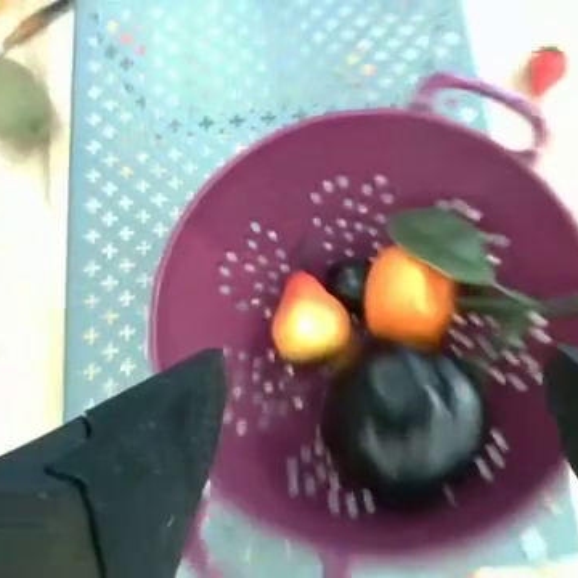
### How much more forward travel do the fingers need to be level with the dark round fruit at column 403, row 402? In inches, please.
Roughly 2 inches.

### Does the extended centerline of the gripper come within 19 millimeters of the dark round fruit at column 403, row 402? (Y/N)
N

